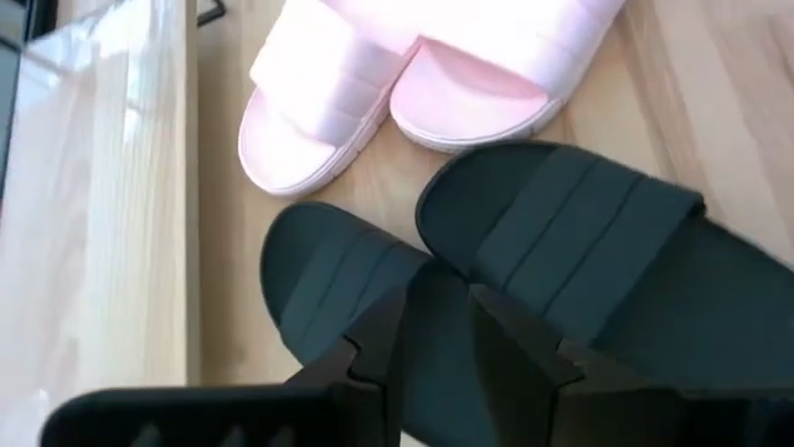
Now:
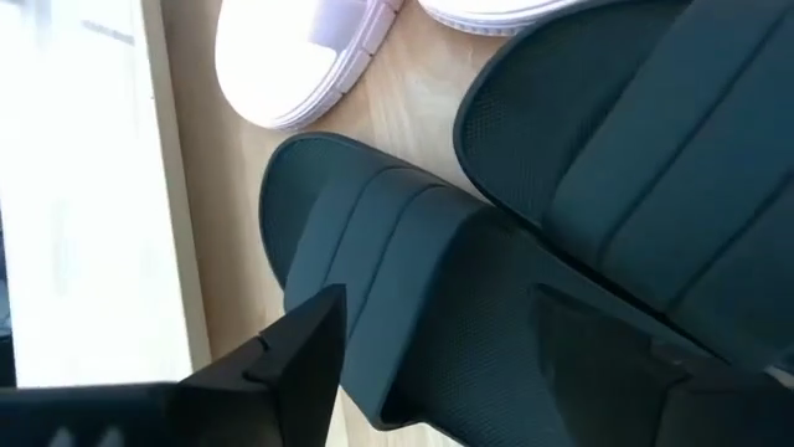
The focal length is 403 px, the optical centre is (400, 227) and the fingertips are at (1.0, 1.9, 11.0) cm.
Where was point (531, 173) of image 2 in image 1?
[464, 239]
